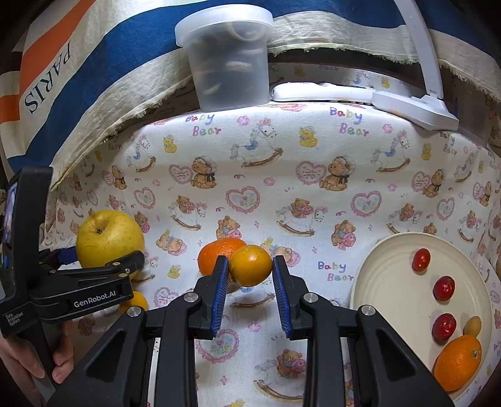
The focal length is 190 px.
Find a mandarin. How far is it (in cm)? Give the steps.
Location: (225, 246)
Edges: (198, 266), (236, 238)
Size in pixels = √((236 − 198)² + (266 − 238)²) = 47 px
True size ≈ 4.4 cm
Depth = focal length × true size ÷ size in pixels = 190 × 4.4 ÷ 47 = 17.8 cm
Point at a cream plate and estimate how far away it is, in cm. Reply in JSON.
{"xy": [387, 283], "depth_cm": 14.4}
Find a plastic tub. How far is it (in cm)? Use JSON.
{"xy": [237, 79], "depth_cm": 14.8}
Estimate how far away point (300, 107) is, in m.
0.145
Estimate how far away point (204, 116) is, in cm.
16.0
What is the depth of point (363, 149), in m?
0.146
